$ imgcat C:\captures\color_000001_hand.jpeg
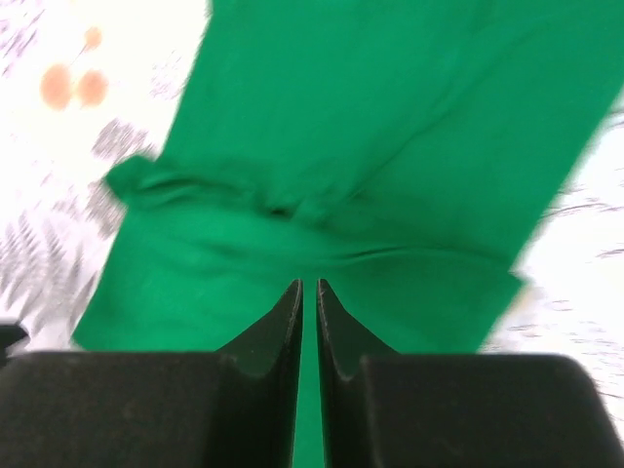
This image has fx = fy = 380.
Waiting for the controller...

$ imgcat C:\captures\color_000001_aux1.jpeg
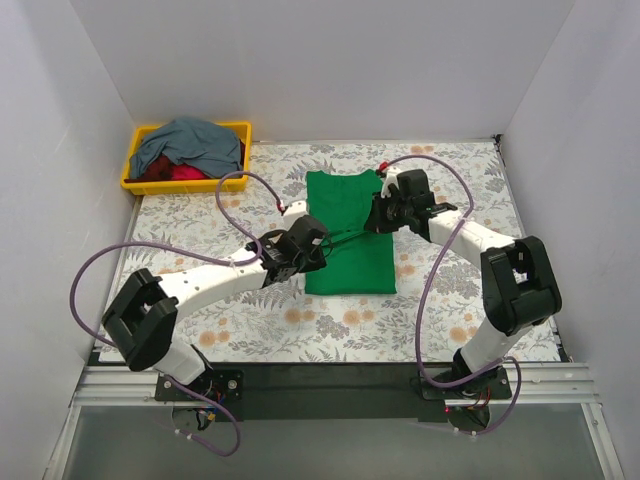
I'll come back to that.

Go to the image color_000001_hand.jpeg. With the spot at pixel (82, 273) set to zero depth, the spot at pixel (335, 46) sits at -92 millimeters.
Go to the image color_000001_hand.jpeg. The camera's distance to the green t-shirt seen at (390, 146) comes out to 208 millimeters.
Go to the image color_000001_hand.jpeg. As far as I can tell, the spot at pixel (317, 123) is 221 millimeters from the camera.
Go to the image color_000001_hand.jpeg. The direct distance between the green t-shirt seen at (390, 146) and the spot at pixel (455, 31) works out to 65 millimeters.
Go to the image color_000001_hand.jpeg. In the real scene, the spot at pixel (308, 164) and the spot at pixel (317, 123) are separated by 24 millimeters, point to point.
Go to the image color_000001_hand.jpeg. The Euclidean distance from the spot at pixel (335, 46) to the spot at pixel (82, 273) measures 258 millimeters.
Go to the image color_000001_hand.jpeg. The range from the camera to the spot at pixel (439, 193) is 201 millimeters.
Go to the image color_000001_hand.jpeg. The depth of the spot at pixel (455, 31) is 193 millimeters.
